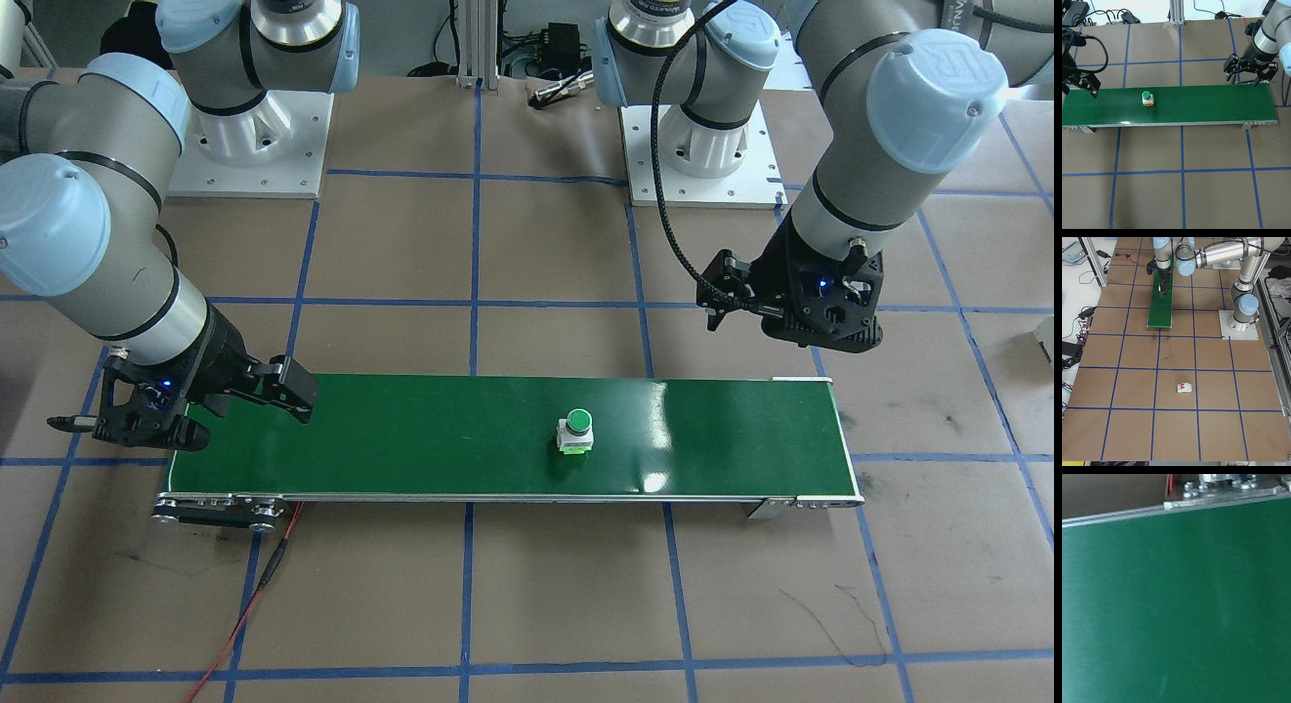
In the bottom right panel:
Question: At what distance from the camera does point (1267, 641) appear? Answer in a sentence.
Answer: Seen from the camera, point (1267, 641) lies at a depth of 24.3 cm.

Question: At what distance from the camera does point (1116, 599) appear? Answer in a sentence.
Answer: Seen from the camera, point (1116, 599) lies at a depth of 24.1 cm.

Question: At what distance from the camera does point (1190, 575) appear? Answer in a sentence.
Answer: Seen from the camera, point (1190, 575) lies at a depth of 23.5 cm.

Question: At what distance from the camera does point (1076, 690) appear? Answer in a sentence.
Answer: Seen from the camera, point (1076, 690) lies at a depth of 25.5 cm.

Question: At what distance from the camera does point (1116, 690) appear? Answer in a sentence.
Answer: Seen from the camera, point (1116, 690) lies at a depth of 25.4 cm.

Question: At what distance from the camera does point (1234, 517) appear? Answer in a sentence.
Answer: Seen from the camera, point (1234, 517) lies at a depth of 22.6 cm.

